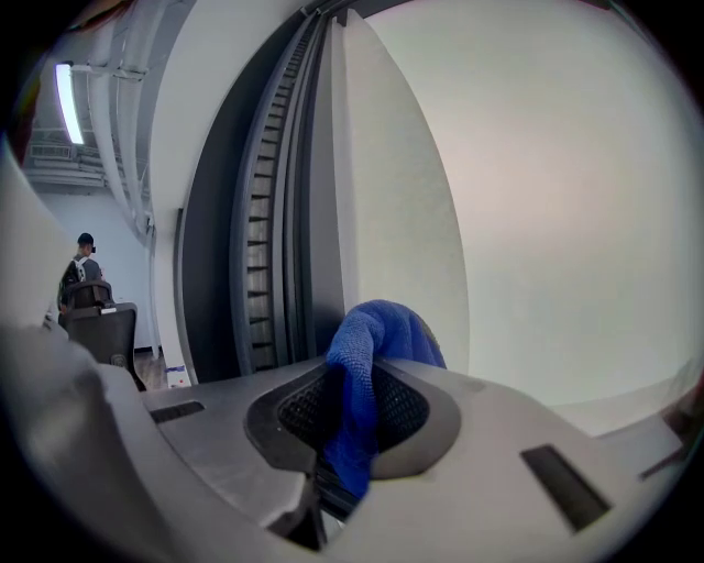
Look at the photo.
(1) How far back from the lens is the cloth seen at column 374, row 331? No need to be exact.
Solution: 10 cm
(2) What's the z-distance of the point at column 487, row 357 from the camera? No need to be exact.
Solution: 9 cm
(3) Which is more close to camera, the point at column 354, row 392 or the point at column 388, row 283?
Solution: the point at column 354, row 392
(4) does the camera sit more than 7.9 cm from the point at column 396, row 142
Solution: yes
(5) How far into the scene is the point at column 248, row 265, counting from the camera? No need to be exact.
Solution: 8 cm
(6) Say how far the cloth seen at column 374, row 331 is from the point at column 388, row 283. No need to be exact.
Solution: 4 cm
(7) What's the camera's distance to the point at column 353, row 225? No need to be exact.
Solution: 14 cm
